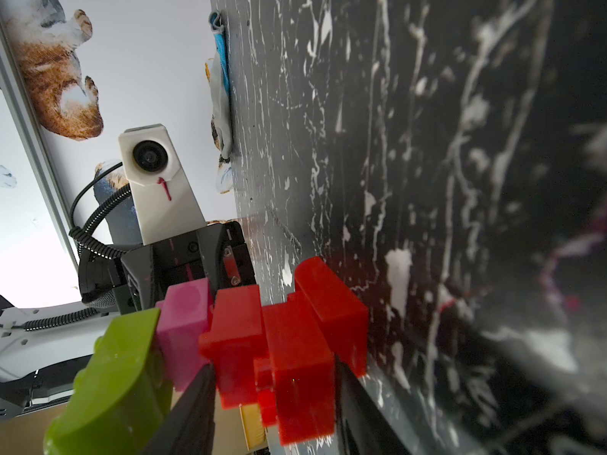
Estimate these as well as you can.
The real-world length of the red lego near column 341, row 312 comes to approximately 0.047 metres.
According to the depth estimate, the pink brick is 0.108 metres from the camera.
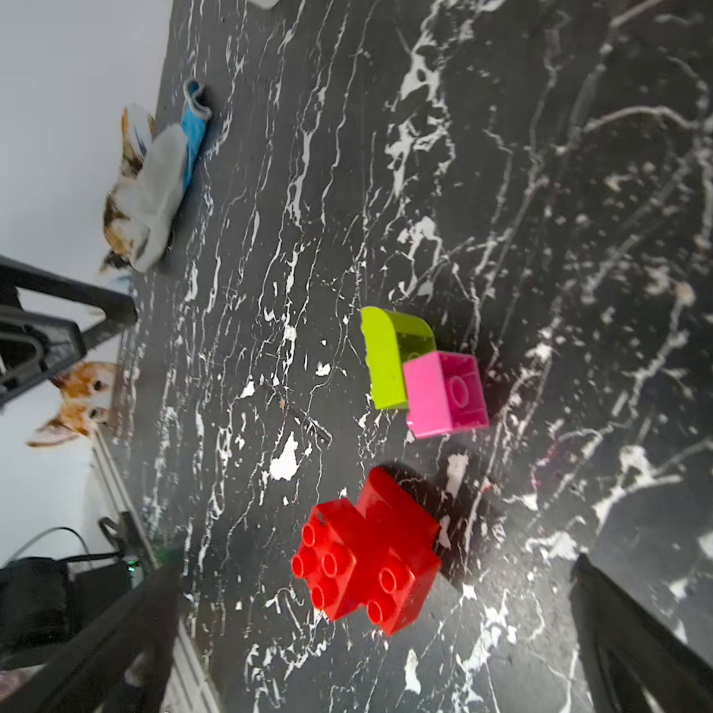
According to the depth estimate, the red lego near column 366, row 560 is 0.159 metres from the camera.
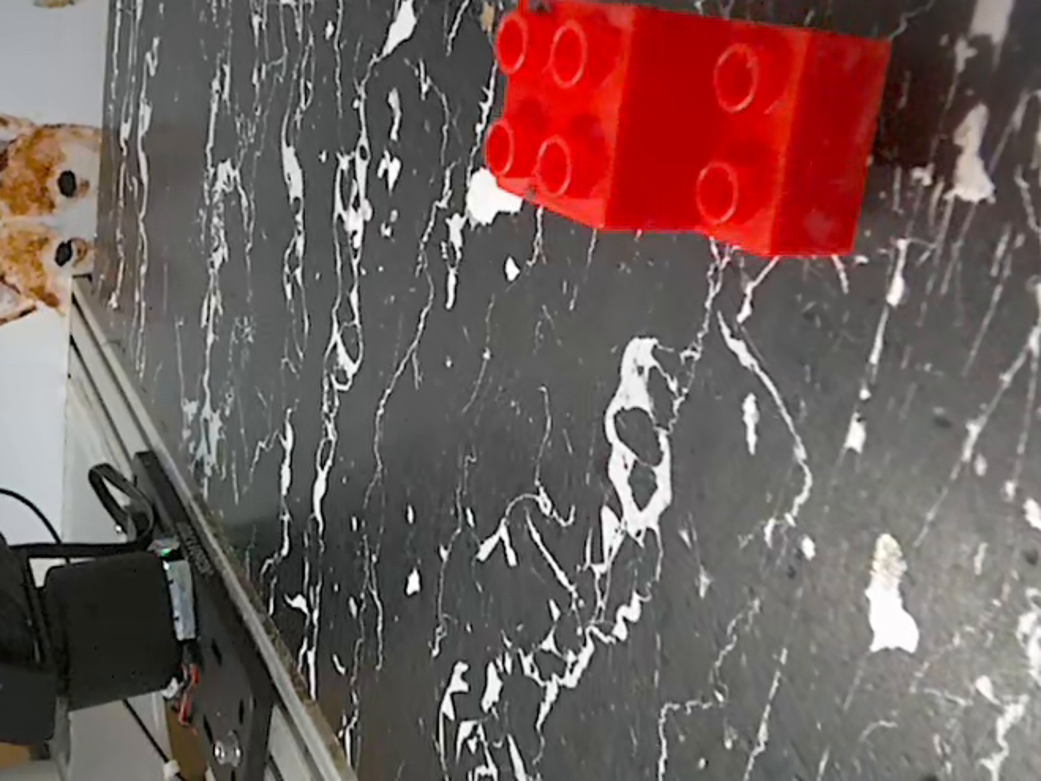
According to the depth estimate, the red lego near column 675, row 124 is 0.161 metres from the camera.
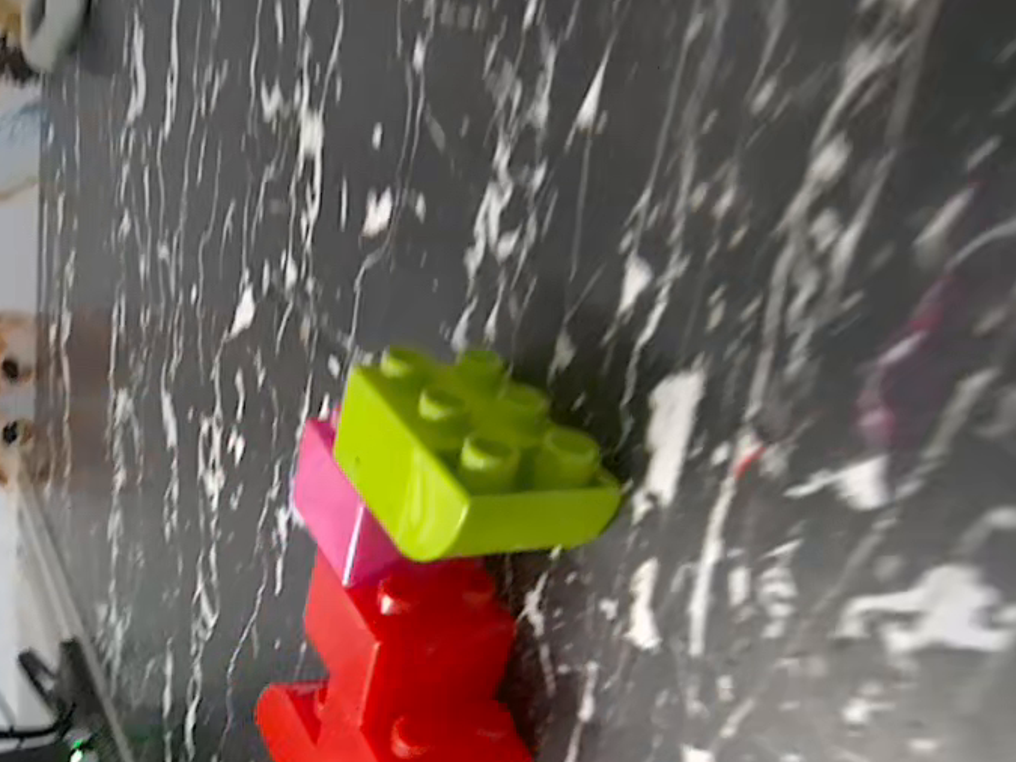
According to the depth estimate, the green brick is 0.162 metres from the camera.
